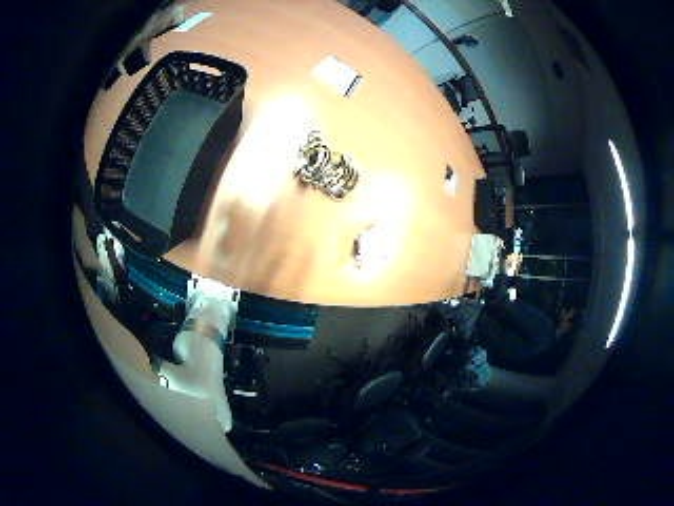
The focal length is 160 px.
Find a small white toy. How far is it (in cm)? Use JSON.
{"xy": [369, 249], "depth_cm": 41.5}
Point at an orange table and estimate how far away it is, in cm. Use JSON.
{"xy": [253, 211], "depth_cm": 32.1}
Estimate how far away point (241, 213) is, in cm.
30.5
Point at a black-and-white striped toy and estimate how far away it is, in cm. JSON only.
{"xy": [327, 165], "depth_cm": 34.2}
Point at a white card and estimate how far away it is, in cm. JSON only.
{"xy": [338, 76], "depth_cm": 43.7}
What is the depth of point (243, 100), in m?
0.224
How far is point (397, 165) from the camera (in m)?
0.572
